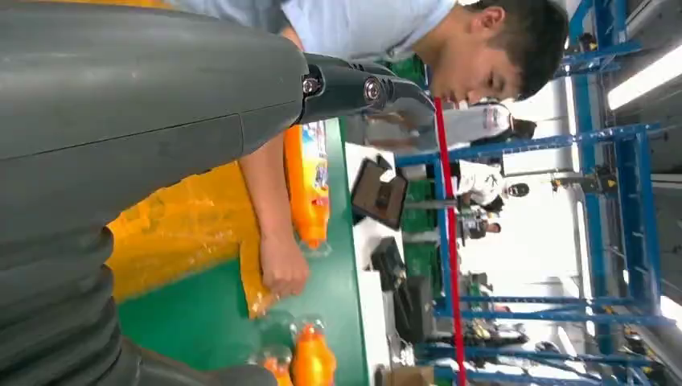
Query: The surface at (279, 255) is how far from the camera? I need it in m. Answer in a sentence.
Result: It's about 0.486 m away.
Query: The surface at (288, 149): more than 1.2 m from the lens or not?
Result: No
